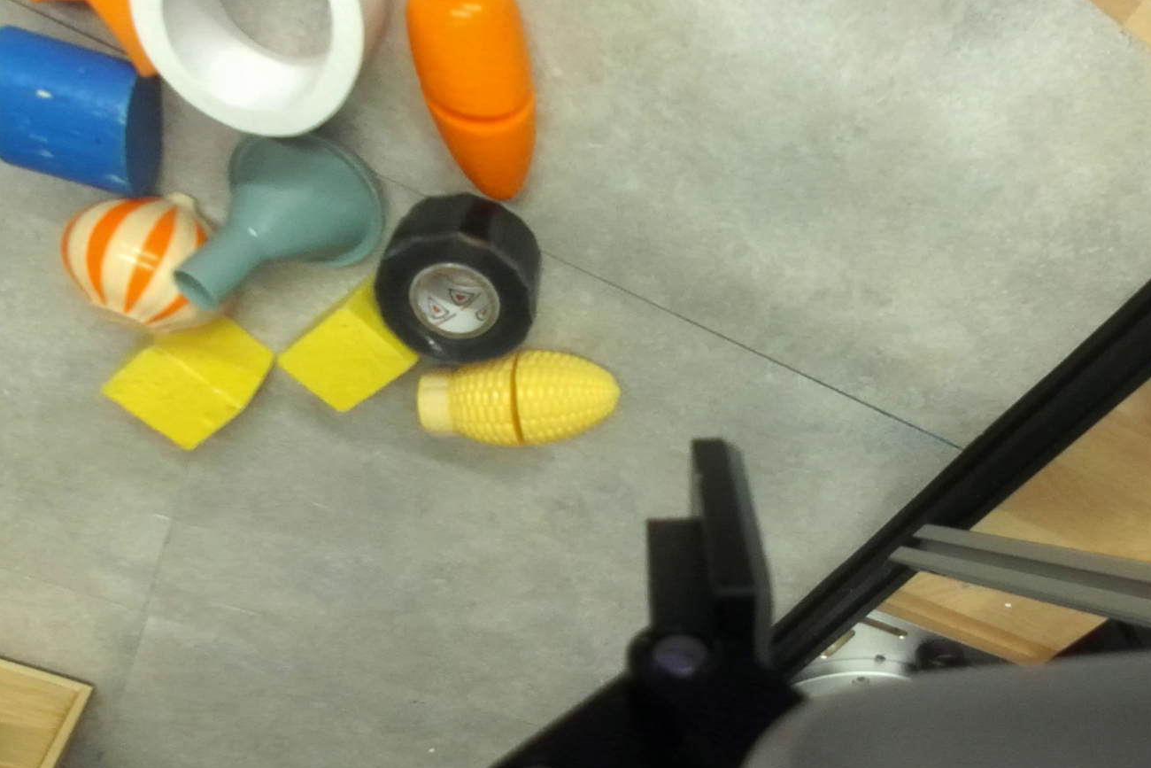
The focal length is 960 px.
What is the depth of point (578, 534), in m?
0.463
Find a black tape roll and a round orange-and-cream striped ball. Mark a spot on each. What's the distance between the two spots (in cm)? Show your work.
Black tape roll: pixel (461, 261), depth ~ 32.2 cm
Round orange-and-cream striped ball: pixel (130, 237), depth ~ 30.9 cm
Gap in the image plane ~ 10.5 cm
Depth gap = 32.2 - 30.9 = 1.3 cm
Distance = sqrt(gap in the image plane**2 + depth gap**2) = sqrt(10.5**2 + 1.3**2) = 10.6 cm
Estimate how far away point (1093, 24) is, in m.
0.294
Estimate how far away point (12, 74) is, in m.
0.284
